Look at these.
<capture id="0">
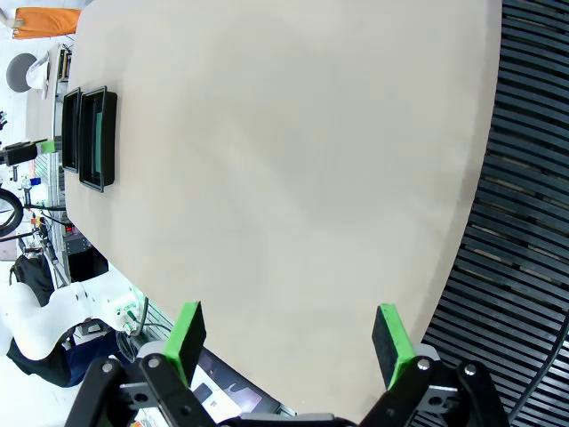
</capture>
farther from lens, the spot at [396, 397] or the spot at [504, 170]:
The spot at [504, 170].
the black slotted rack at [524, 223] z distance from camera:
6.3 in.
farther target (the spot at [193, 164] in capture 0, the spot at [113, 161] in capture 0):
The spot at [113, 161] in capture 0.
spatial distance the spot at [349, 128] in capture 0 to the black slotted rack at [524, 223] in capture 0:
6.0 in.
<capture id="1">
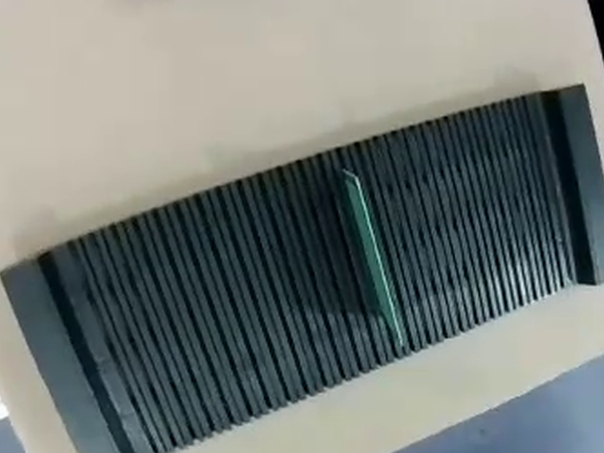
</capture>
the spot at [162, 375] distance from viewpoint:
18.2 in.
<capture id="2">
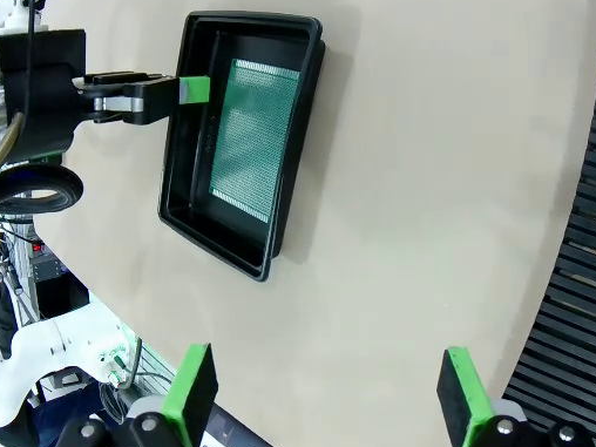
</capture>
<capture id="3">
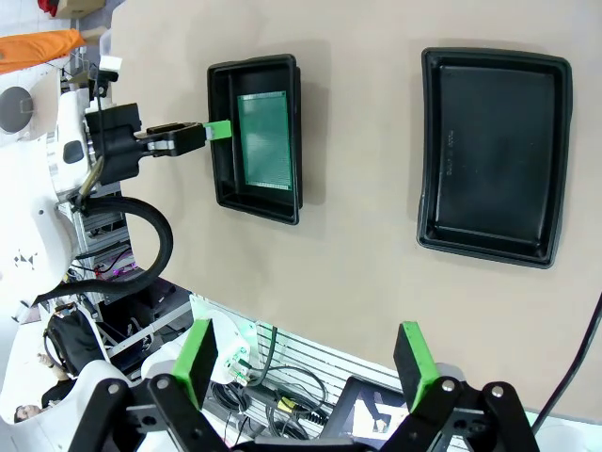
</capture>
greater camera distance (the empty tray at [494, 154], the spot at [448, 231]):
The spot at [448, 231].
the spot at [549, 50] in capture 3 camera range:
8.3 in.
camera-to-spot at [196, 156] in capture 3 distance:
19.7 in.
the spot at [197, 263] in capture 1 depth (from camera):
18.3 in.
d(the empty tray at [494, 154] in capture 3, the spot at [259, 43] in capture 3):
12.0 in.
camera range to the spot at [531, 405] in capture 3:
12.5 in.
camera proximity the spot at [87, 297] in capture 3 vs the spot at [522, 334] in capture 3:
The spot at [522, 334] in capture 3.
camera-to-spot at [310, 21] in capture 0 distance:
9.6 in.
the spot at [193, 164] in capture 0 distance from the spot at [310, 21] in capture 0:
8.4 in.
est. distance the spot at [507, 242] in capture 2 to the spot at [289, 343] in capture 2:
7.8 in.
